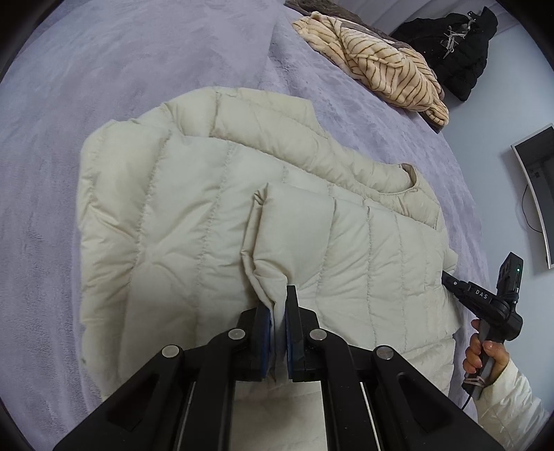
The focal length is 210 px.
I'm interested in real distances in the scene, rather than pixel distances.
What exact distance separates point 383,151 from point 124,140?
0.305m

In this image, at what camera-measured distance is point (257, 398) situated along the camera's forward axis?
3.77 inches

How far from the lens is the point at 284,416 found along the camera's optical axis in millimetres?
93

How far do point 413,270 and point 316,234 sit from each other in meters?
0.111

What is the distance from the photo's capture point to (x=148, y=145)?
9.7 cm

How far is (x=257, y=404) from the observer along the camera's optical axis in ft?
0.307

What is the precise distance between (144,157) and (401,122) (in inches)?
18.91

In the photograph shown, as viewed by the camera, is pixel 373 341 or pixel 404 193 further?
pixel 404 193

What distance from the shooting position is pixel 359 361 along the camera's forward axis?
61 mm

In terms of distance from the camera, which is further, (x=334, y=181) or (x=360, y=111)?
(x=360, y=111)

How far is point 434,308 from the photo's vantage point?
0.556 ft

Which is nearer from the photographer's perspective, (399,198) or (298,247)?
(298,247)

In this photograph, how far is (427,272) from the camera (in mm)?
172

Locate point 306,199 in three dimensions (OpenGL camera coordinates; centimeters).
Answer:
(1.8, 1.6, -13.1)

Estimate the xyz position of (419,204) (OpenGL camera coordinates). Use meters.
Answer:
(0.186, 0.030, -0.232)

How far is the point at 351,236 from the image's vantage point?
0.471 feet

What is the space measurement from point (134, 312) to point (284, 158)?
14.3 centimetres
